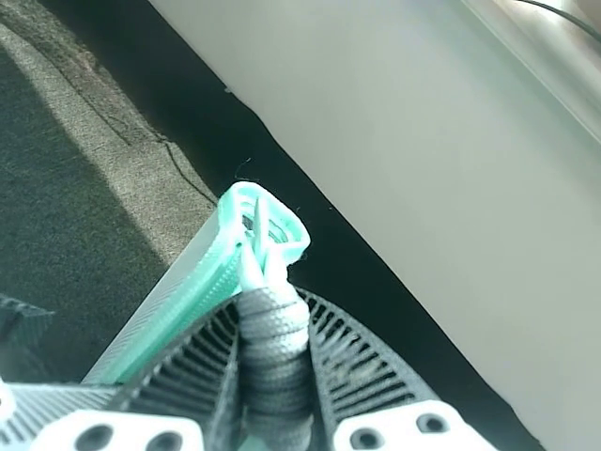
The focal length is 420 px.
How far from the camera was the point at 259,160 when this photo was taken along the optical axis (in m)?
0.445

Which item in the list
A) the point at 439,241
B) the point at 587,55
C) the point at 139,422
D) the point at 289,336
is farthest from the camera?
the point at 439,241

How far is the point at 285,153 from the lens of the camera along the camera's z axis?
46.3cm

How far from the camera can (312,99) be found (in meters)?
0.402

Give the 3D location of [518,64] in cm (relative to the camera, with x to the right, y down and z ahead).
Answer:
(13.6, -10.6, 27.8)

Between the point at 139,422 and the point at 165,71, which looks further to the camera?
the point at 165,71

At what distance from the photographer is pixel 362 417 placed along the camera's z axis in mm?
77

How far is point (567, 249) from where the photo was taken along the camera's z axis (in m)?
0.323

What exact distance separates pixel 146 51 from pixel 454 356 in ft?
1.475

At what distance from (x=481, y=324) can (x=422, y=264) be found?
78 millimetres

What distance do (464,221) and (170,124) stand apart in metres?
0.291

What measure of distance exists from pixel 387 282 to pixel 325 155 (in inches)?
5.80

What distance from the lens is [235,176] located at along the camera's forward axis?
0.424 meters

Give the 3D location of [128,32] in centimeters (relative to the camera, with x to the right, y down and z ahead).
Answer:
(-19.0, -20.1, 44.1)

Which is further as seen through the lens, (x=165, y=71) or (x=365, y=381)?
(x=165, y=71)

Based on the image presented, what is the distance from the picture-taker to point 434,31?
0.986ft

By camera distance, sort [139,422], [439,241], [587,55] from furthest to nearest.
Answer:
[439,241], [587,55], [139,422]

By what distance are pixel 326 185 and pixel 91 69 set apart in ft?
0.829

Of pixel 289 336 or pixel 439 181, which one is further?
pixel 439 181

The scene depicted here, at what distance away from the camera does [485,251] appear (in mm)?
363

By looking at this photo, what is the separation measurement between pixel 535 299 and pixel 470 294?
2.11 inches

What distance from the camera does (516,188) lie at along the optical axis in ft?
1.056

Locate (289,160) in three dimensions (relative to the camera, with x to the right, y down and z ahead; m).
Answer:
(-0.023, -0.072, 0.461)
